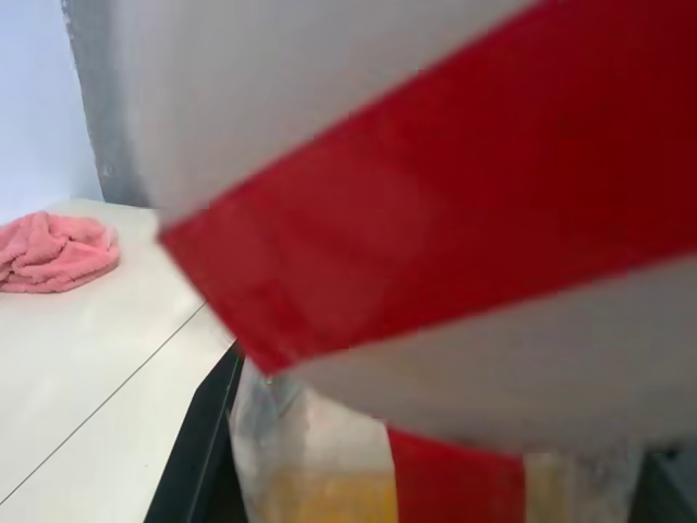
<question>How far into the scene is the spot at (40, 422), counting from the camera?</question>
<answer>31.3 centimeters</answer>
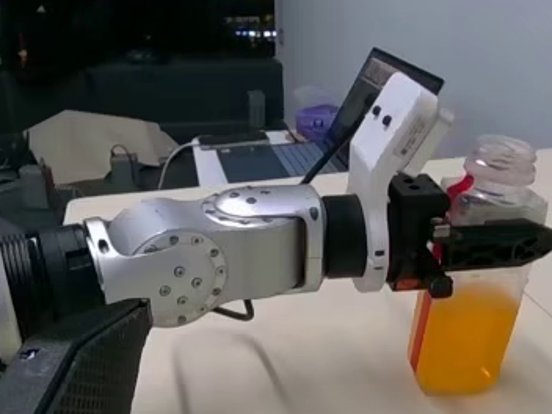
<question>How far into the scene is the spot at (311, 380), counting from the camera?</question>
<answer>40.3 centimeters</answer>
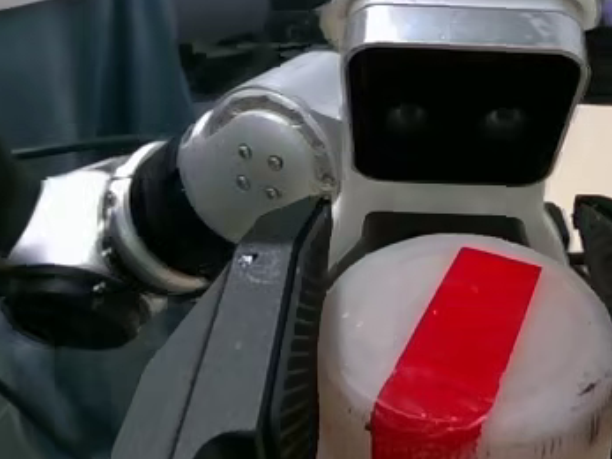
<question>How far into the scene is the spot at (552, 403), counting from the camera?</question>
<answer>7.5 centimeters</answer>
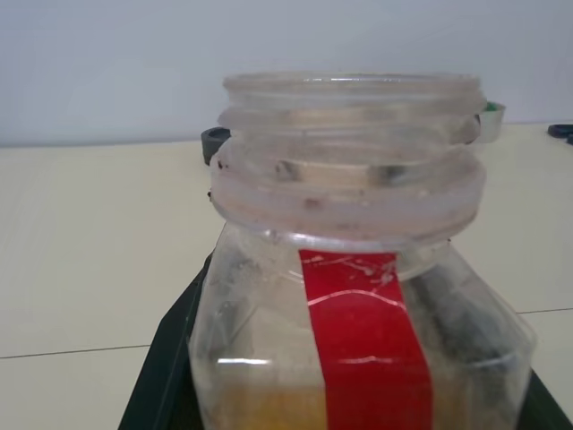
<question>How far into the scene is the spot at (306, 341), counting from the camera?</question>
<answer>8.5 centimeters</answer>
